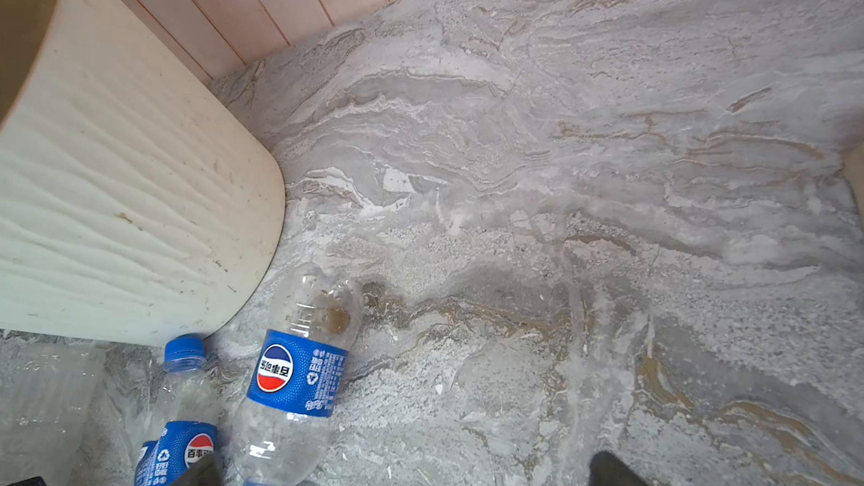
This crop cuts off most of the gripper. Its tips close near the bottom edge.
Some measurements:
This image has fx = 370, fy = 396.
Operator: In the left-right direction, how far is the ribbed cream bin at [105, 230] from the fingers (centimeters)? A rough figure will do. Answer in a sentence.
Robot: The TCP must translate sideways to align with the ribbed cream bin, by 18 cm left.
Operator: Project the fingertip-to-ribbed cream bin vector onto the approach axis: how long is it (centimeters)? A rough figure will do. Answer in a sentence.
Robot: The forward distance from the fingertips along the approach axis to the ribbed cream bin is 15 cm.
